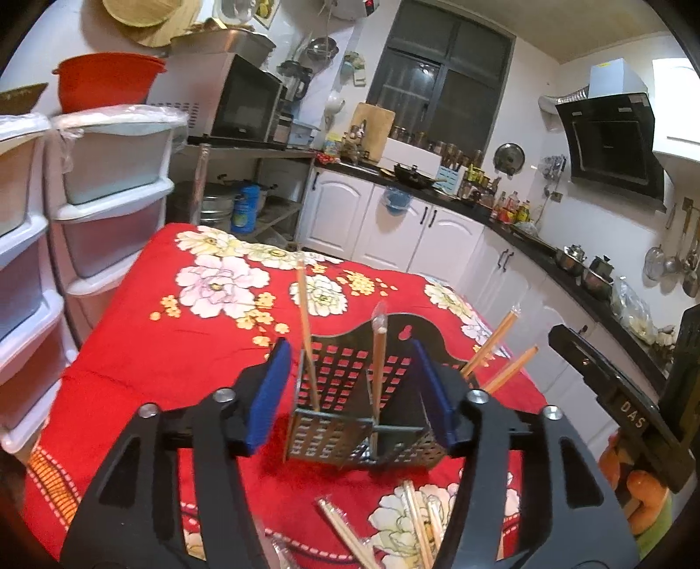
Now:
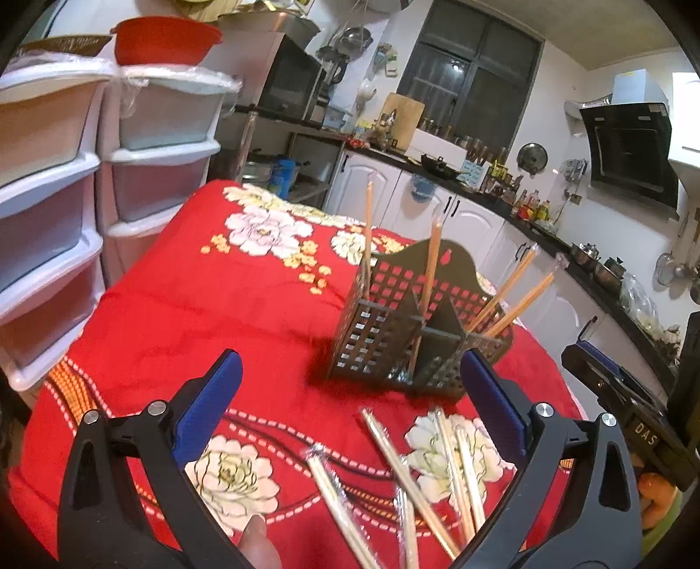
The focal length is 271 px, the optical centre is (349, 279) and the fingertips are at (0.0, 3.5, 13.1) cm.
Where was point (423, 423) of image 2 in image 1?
[389, 503]
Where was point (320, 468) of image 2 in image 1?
[280, 557]
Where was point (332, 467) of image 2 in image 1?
[292, 555]
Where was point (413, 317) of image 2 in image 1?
[361, 419]
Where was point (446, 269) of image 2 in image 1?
[407, 344]
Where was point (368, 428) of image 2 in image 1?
[327, 516]
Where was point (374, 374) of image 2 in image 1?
[333, 458]
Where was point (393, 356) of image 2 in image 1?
[349, 446]
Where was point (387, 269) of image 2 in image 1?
[336, 352]
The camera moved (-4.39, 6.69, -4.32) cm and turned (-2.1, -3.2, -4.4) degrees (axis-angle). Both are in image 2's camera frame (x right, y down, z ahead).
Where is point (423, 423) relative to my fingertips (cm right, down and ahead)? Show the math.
Match in image 1: (389, 503)
Lens distortion: too large to triangulate
Depth ≈ 25.2 cm
Right of the camera ≈ 7.9 cm
Down from the camera ≈ 15.4 cm
From the fingertips = (right, down, depth) - fingertips = (7.9, 15.4, 25.2) - (0.0, 3.5, 13.1) = (7.9, 11.9, 12.1) cm
Between the fingers? no
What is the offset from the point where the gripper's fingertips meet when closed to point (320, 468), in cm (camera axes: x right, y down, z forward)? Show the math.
Match in image 1: (280, 557)
Lens distortion: too large to triangulate
Depth ≈ 18.4 cm
Right of the camera ≈ -2.4 cm
Down from the camera ≈ 15.7 cm
From the fingertips = (right, down, depth) - fingertips = (-2.4, 15.7, 18.4) - (0.0, 3.5, 13.1) = (-2.4, 12.2, 5.3) cm
Between the fingers? no
